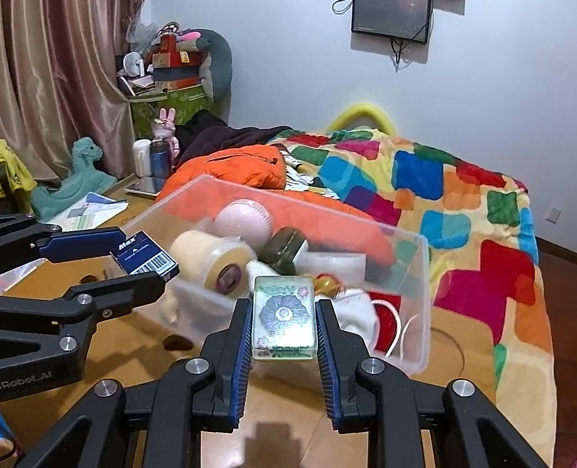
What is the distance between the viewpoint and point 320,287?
0.742 ft

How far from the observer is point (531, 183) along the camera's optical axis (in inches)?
51.35

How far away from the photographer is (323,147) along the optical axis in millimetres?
857

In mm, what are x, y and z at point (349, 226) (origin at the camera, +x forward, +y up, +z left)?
(298, 7, -61)

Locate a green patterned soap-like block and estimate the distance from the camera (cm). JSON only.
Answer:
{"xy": [283, 318], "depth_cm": 11.3}

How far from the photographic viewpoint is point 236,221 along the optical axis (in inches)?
11.93

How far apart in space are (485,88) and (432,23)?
1.393 feet

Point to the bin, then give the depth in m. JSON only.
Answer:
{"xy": [422, 300], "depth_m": 0.205}

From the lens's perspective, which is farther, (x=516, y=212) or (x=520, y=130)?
(x=520, y=130)

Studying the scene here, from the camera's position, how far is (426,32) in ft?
3.64

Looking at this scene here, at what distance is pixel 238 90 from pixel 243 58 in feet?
0.72

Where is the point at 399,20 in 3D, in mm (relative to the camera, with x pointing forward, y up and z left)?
(1128, 1043, -551)

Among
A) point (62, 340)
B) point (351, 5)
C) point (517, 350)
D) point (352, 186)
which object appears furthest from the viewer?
point (351, 5)

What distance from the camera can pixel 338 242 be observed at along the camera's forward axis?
1.010 feet

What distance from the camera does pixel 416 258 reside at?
0.876 feet

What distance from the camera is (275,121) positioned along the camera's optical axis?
1816mm

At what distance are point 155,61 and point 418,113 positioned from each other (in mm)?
1543

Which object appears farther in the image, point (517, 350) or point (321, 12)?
point (321, 12)

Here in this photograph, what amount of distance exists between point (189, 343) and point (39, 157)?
1.73 meters
